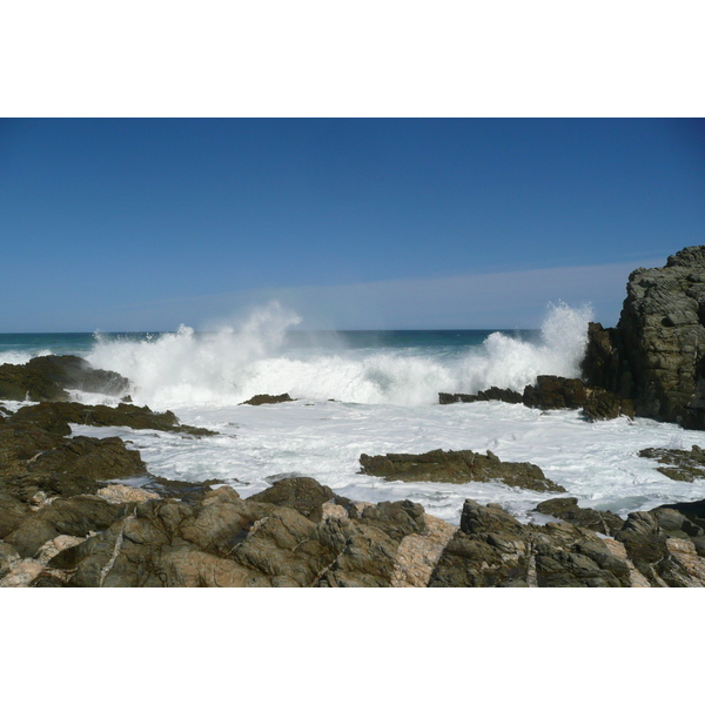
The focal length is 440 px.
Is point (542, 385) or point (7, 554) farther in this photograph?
point (542, 385)

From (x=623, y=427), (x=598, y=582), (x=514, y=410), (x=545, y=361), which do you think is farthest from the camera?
(x=545, y=361)

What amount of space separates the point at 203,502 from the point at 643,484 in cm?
685

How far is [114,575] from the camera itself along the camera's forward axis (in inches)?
145

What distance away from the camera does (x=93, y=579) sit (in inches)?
144

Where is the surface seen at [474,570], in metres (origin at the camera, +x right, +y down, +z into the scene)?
(1.10, 1.97, 3.99)

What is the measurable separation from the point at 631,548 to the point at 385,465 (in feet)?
12.8

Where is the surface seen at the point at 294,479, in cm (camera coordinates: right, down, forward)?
(-87, 190, 658)

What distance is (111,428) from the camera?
9930 millimetres

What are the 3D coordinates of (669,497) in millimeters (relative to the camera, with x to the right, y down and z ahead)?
(4787, 2194, 6684)

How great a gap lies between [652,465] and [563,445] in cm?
179

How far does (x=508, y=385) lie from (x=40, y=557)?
15.5 m

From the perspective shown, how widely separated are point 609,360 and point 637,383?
4.22 feet

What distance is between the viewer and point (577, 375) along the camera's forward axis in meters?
16.2

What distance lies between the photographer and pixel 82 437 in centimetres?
782

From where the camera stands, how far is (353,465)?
8.08 meters

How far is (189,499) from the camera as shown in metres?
5.86

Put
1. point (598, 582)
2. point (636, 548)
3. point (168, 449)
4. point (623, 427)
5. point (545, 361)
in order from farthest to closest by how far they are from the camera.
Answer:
point (545, 361), point (623, 427), point (168, 449), point (636, 548), point (598, 582)

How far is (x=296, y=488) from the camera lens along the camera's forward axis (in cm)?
634

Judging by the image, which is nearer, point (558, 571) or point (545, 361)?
point (558, 571)

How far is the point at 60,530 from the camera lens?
4.49 m

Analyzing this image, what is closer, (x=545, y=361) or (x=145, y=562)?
(x=145, y=562)

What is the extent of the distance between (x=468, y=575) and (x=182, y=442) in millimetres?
7016
